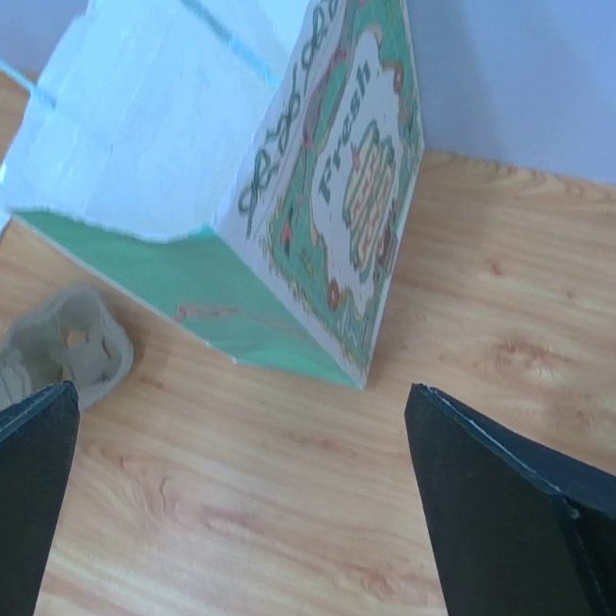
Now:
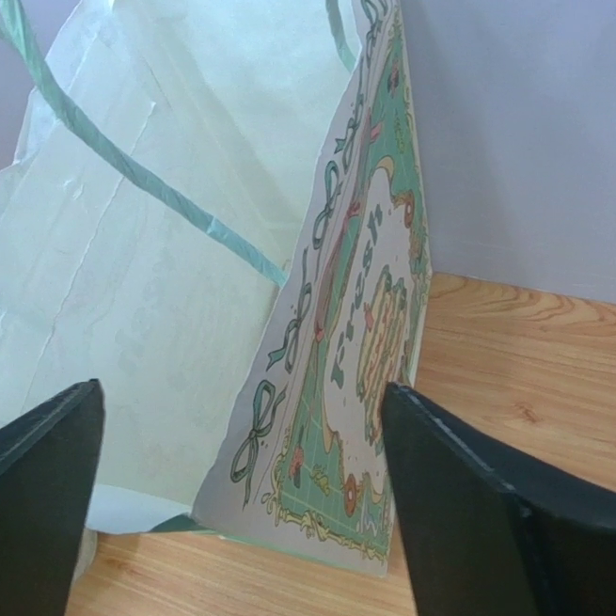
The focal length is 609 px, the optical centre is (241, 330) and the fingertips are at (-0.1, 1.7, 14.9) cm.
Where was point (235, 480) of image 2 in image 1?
[241, 213]
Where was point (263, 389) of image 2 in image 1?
[261, 155]
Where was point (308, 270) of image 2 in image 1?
[297, 82]
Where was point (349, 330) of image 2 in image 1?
[336, 159]
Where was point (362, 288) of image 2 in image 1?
[350, 129]
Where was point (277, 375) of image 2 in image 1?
[272, 151]
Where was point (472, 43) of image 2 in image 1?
out of view
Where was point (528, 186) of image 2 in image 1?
[502, 63]
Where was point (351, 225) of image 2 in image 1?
[338, 67]
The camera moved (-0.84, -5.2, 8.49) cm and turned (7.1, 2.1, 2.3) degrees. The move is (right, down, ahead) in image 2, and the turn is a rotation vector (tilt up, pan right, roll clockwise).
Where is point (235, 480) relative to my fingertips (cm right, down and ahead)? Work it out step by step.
In image 1: (241, 213)
Lens distortion: small
Corrected for the turn = (241, 213) rotated by (-7.1, -2.1, -2.3) degrees = (216, 290)
Parallax in y = 290 - 480 = -190 px
Pixels from centre = 290 - 330 = -40 px
Depth = (focal length * move down - pixels from centre * move ahead) / parallax = (609 * (-5.2) - (-40) * 8.49) / (-190) = (-3166.8 - (-339.6)) / (-190) = -2827.2 / (-190) = 14.9 cm
Right of the camera = (x - centre x) * depth / focal length = (235 - 241) * 14.9 / 609 = -0.1 cm
Down from the camera = (y - centre y) * depth / focal length = (480 - 330) * 14.9 / 609 = 3.7 cm
Offset = (right, down, depth) - fingertips = (-0.1, 3.7, 14.9) - (-0.1, 1.7, 14.9) = (0.0, 2.0, 0.0) cm
Between the fingers? maybe
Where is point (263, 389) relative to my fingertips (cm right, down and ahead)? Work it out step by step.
In image 1: (261, 155)
Lens distortion: small
Corrected for the turn = (261, 155) rotated by (-7.1, -2.1, -2.3) degrees = (233, 234)
Parallax in y = 234 - 389 = -155 px
Pixels from centre = 234 - 330 = -96 px
Depth = (focal length * move down - pixels from centre * move ahead) / parallax = (609 * (-5.2) - (-96) * 8.49) / (-155) = (-3166.8 - (-815.04)) / (-155) = -2351.76 / (-155) = 15.2 cm
Right of the camera = (x - centre x) * depth / focal length = (263 - 241) * 15.2 / 609 = 0.5 cm
Down from the camera = (y - centre y) * depth / focal length = (389 - 330) * 15.2 / 609 = 1.5 cm
Offset = (right, down, depth) - fingertips = (0.5, 1.5, 15.2) - (-0.1, 1.7, 14.9) = (0.6, -0.2, 0.3) cm
Between the fingers? yes
